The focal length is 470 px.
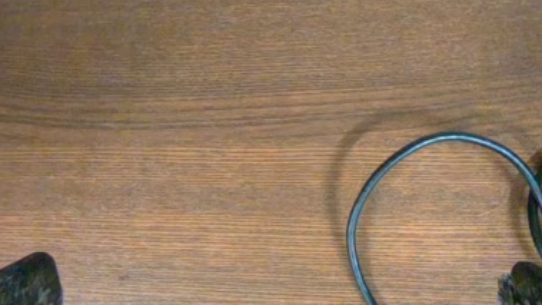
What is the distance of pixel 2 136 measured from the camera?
335 millimetres

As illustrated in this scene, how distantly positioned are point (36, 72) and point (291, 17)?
0.189 m

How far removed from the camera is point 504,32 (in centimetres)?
30.0

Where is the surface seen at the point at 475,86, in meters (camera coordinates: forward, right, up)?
(0.295, 0.134, 0.043)

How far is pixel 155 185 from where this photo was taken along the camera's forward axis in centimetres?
31.2

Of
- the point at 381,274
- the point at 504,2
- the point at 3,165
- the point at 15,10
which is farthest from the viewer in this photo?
the point at 15,10

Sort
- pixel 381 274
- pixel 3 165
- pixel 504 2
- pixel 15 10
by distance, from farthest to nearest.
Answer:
1. pixel 15 10
2. pixel 3 165
3. pixel 504 2
4. pixel 381 274

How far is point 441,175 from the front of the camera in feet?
0.944

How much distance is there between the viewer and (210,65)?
32.4cm

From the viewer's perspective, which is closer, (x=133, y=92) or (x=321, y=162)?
(x=321, y=162)

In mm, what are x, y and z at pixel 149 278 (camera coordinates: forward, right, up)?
(301, -76, -78)

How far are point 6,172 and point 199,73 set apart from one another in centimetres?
14.9

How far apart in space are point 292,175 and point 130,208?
108 mm

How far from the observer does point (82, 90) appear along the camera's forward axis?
0.333 metres

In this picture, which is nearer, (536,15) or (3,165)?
(536,15)

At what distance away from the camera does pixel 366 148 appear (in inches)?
11.72

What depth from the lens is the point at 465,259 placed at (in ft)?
0.908

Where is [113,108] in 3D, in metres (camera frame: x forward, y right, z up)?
(0.328, -0.109, 0.031)

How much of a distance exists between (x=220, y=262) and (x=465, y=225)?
152mm

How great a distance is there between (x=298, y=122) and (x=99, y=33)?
16.3 centimetres

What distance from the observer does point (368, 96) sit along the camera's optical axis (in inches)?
11.97

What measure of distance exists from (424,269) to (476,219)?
0.044 meters

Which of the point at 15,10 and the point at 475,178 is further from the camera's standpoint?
the point at 15,10
